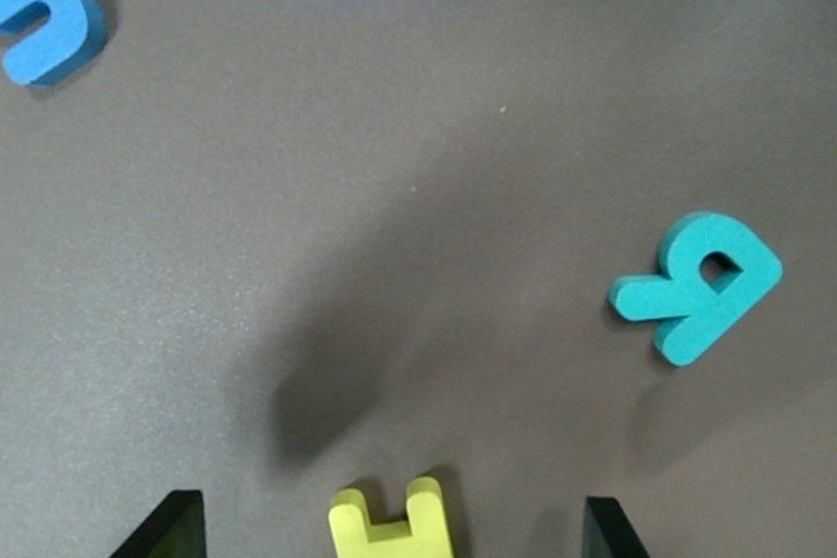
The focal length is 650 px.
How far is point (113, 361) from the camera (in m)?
0.163
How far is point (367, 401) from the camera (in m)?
0.164
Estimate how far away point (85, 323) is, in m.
0.162
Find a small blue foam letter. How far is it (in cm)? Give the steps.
Location: (698, 309)
Endpoints: (658, 320), (749, 231)
Apparent span = √((749 - 658)² + (320 - 231)²) = 127 px
Physical span ≈ 2.9 cm
Distance from the camera = focal length · physical span / apparent span = 650 · 2.9 / 127 = 14.8 cm
